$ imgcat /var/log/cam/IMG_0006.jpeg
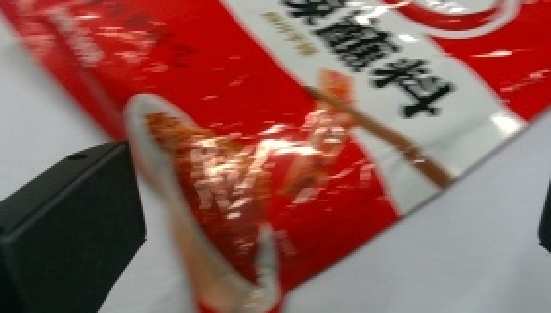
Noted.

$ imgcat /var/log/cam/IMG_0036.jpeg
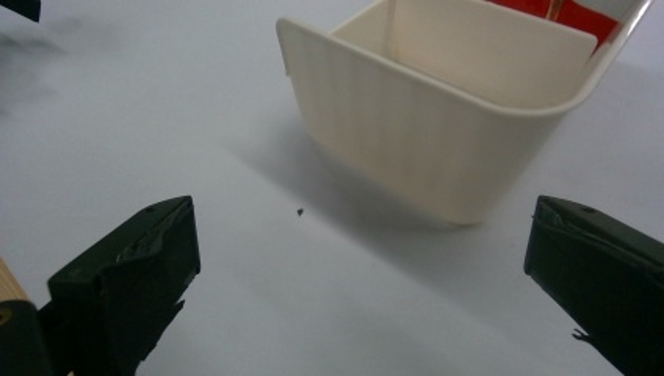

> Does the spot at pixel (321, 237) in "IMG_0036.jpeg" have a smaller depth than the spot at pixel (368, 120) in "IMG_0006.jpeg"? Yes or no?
No
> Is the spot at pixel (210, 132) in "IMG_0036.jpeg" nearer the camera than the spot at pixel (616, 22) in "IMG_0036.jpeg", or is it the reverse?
spot at pixel (616, 22) in "IMG_0036.jpeg"
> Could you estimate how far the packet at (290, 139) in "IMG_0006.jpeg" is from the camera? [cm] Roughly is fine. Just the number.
13
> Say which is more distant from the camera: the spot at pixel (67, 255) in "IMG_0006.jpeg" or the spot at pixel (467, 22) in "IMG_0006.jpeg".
spot at pixel (467, 22) in "IMG_0006.jpeg"
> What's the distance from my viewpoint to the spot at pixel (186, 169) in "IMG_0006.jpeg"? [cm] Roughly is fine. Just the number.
13
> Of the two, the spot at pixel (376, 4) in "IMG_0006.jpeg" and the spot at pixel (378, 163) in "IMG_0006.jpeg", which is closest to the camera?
spot at pixel (378, 163) in "IMG_0006.jpeg"
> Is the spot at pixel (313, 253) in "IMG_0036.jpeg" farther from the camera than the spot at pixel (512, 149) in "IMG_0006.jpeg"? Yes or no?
Yes
